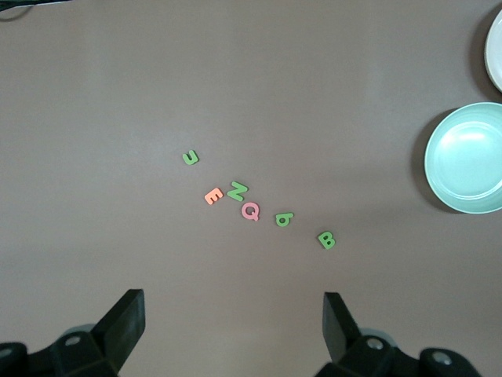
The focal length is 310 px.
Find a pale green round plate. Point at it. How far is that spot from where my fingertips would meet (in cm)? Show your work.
Where the fingertips would meet: at (234, 306), depth ≈ 16.4 cm
Pale green round plate: at (463, 162), depth ≈ 55.7 cm
Ahead = object depth − fingertip depth = 55.7 − 16.4 = 39.3 cm
Right of the fingertips ≈ 39.8 cm
Down from the fingertips ≈ -11.6 cm
Distance = √(ahead² + right² + down²) = √(39.3² + 39.8² + (-11.6)²) = 57.1 cm
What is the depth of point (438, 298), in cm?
59.3
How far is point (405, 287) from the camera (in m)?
0.59
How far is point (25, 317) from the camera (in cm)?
62.7
